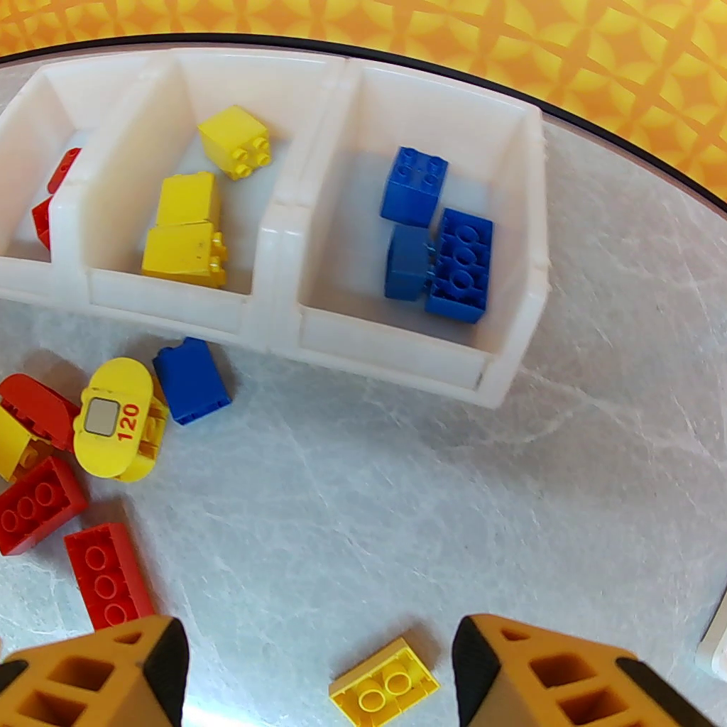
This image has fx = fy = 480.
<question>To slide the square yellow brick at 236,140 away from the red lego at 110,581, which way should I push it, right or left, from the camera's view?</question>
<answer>Right</answer>
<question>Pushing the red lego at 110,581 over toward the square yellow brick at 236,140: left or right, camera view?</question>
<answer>Right</answer>
